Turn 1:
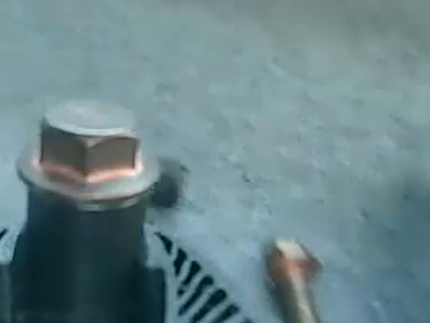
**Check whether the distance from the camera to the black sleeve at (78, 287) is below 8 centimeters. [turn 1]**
no

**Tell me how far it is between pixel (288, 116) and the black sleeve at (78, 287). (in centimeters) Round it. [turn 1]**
24

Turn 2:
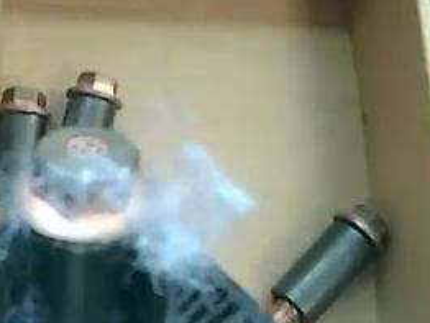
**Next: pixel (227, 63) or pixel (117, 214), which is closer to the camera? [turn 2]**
pixel (117, 214)

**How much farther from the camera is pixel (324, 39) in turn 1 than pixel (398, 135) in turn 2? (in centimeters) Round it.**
11

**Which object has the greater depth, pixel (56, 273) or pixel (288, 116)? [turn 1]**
pixel (288, 116)

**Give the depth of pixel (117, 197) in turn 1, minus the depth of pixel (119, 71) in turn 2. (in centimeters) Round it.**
-18

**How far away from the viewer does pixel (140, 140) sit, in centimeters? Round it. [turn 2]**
27

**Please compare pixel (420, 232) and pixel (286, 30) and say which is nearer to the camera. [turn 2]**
pixel (420, 232)

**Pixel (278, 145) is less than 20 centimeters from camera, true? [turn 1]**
no

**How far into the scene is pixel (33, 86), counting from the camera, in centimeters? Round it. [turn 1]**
33

